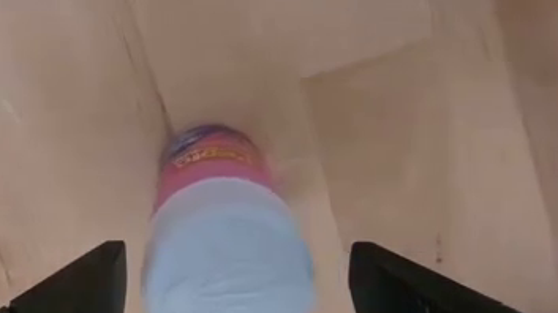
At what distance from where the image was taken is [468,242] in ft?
0.684

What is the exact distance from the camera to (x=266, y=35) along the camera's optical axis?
0.172 meters

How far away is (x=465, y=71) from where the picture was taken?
189 mm

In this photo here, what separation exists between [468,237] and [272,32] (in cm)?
10.9

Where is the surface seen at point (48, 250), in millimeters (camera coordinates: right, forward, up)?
(-86, 179, -35)

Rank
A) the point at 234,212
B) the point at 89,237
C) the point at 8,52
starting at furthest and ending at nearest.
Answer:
1. the point at 89,237
2. the point at 8,52
3. the point at 234,212

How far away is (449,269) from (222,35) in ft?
0.412

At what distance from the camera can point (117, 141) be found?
0.173 meters

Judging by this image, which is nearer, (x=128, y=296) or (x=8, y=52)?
(x=8, y=52)

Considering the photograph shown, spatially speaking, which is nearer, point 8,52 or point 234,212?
point 234,212

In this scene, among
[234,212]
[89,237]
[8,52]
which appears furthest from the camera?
[89,237]

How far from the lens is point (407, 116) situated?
189mm

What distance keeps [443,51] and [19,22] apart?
141 mm

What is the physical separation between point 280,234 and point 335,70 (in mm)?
85

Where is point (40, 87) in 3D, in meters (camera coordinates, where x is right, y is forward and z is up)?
(-0.080, 0.163, 0.023)

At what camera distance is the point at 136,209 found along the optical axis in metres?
0.181

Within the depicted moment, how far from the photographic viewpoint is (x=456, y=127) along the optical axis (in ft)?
0.636

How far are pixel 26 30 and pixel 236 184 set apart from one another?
94mm

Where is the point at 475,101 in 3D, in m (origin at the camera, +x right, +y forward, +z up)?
(0.067, 0.192, 0.019)

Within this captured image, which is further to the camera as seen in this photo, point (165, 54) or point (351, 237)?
point (351, 237)

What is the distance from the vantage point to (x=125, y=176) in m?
0.177

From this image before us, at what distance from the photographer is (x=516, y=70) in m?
0.192

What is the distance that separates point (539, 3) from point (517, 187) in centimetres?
6.5
